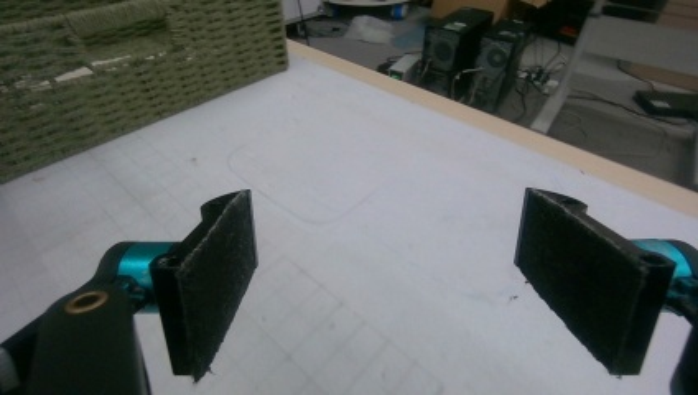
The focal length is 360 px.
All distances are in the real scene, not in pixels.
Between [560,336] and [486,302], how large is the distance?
0.155 ft

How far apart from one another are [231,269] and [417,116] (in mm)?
369

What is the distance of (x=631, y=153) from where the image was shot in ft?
4.99

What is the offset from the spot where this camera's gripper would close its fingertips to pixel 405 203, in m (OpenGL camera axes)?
(0.041, 0.001, -0.198)

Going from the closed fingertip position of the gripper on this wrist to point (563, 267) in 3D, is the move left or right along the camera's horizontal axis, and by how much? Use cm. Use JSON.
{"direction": "right", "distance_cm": 4.1}

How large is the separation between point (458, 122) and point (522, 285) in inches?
8.60

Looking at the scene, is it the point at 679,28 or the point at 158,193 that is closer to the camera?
the point at 158,193

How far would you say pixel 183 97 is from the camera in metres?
0.41

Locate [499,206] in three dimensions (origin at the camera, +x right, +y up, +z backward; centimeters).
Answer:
(13.1, -0.8, -31.0)

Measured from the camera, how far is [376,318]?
0.23 m

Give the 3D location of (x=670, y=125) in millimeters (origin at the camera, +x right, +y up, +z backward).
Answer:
(1533, 338, -1690)

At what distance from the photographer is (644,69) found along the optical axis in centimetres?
203.8

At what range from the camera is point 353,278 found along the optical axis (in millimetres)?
254

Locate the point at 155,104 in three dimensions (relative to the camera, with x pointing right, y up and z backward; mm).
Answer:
(-213, 102, -394)

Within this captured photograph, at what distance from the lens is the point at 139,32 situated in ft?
1.20

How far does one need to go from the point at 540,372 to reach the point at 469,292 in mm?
61

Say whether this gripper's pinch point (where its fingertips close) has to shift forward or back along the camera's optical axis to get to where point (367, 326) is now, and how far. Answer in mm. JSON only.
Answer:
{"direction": "forward", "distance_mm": 115}

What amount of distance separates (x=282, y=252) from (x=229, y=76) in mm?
278

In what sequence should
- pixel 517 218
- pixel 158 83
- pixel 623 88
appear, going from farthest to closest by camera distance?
1. pixel 623 88
2. pixel 158 83
3. pixel 517 218

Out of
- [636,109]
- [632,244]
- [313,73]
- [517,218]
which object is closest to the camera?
[632,244]

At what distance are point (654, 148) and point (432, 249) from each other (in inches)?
71.50

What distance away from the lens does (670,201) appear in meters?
0.33

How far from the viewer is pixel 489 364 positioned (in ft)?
0.69

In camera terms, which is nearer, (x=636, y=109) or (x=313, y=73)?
(x=313, y=73)

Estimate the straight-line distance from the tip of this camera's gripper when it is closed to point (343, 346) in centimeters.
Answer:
13.6

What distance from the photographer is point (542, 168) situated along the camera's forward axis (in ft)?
1.15

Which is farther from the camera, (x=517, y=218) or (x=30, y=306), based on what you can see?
(x=517, y=218)
